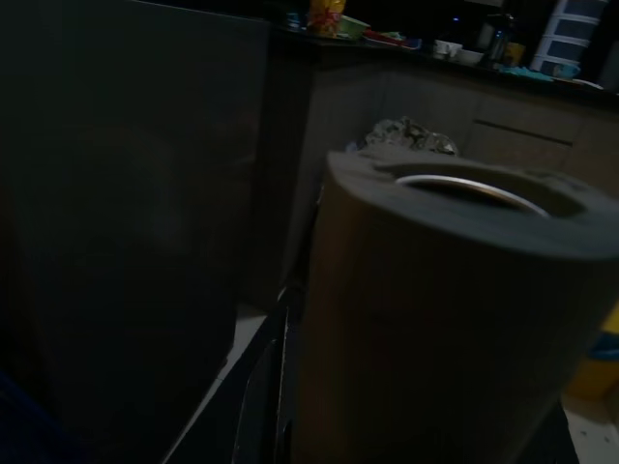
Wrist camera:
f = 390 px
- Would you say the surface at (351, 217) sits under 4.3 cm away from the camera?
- no
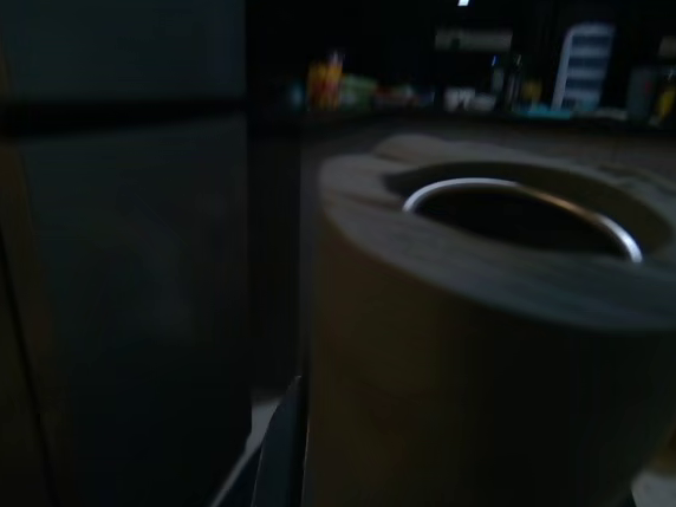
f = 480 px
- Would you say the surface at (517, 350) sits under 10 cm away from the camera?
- yes
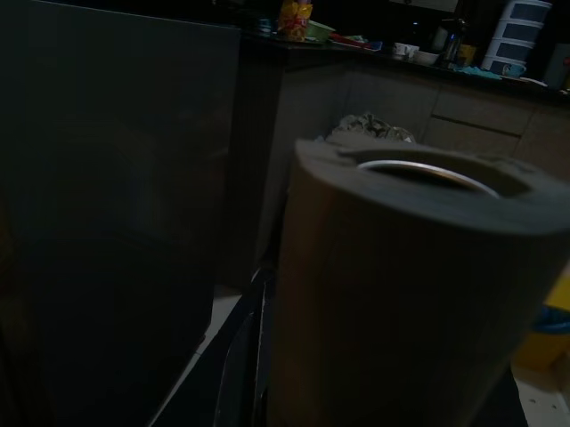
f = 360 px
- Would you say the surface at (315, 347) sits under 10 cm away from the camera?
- yes
